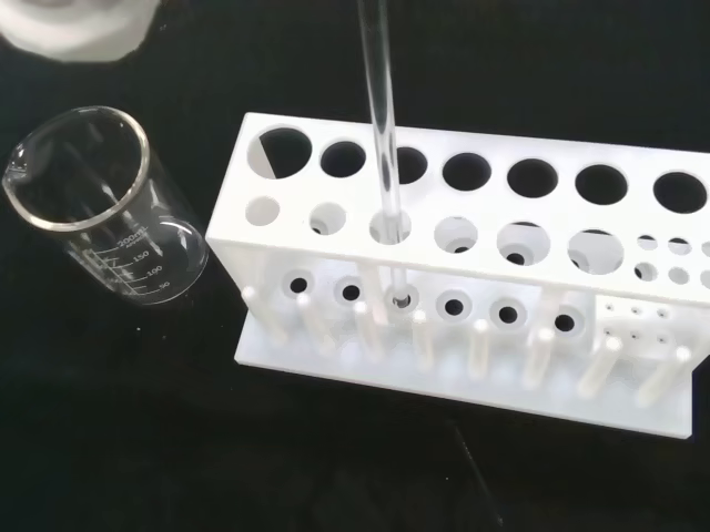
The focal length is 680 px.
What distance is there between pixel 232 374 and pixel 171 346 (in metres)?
0.040

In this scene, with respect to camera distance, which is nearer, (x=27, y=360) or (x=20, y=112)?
(x=27, y=360)

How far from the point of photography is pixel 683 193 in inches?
11.85

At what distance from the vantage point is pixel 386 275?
0.356 metres

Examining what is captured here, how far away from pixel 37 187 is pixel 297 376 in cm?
16.0

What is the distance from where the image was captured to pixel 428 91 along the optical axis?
1.414 feet

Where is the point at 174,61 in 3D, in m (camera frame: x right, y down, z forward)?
(-0.125, -0.141, 0.468)

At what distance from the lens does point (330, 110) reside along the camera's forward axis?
435mm

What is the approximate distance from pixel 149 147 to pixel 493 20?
9.92 inches

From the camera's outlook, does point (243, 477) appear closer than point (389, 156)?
No

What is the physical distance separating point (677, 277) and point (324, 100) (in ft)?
0.824

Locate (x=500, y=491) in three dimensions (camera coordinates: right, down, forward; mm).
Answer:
(68, 107, 323)

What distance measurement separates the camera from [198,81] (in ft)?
1.504

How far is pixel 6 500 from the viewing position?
35.1 centimetres

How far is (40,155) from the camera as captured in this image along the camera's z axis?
0.336m

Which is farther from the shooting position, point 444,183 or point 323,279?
point 323,279

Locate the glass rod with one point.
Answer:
[383,133]

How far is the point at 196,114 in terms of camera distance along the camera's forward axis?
44.6cm
